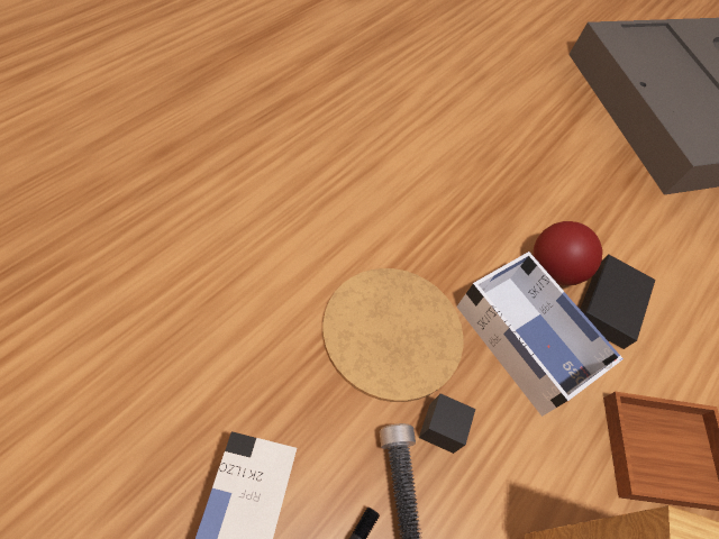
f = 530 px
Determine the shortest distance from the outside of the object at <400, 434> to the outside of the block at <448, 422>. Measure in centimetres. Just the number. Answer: 0.5
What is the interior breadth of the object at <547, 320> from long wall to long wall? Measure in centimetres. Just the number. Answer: 4.3
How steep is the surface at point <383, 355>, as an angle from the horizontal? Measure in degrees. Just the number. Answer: 0
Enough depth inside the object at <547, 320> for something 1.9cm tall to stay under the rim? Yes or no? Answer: yes
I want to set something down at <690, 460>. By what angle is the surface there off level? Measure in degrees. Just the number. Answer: 0
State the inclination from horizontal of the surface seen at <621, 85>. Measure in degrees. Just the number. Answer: 90
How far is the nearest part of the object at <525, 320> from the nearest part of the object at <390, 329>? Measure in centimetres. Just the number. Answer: 0.4
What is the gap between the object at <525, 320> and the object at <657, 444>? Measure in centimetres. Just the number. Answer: 1.2
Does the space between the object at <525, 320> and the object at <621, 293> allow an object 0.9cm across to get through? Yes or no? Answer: yes
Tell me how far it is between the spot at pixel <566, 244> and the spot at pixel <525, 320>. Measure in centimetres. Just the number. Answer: 5.5
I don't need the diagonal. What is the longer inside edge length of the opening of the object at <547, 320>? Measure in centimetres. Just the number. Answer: 7.8
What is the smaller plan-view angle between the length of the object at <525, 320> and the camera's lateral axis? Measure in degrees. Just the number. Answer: 56
